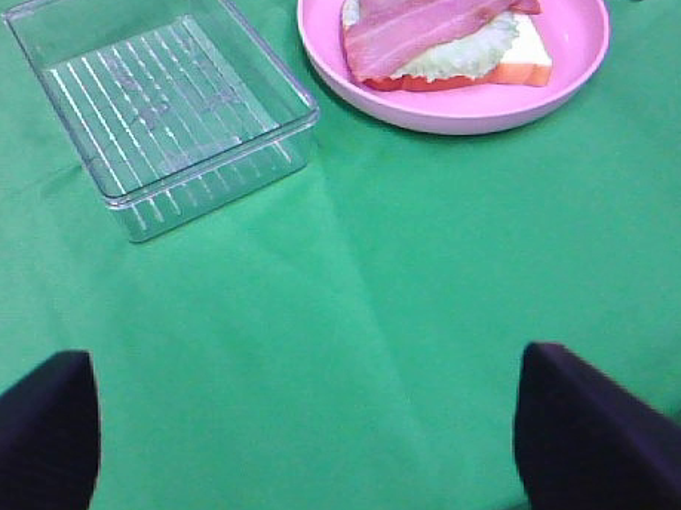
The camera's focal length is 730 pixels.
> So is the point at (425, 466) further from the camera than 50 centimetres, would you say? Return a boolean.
False
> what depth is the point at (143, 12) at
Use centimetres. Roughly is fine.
51 centimetres.
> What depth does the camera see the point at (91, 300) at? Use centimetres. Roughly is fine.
40 centimetres.
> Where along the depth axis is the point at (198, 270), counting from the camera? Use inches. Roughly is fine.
16 inches.
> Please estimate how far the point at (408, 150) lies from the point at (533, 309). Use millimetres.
128 millimetres.
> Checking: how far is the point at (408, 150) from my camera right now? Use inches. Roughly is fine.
18 inches.
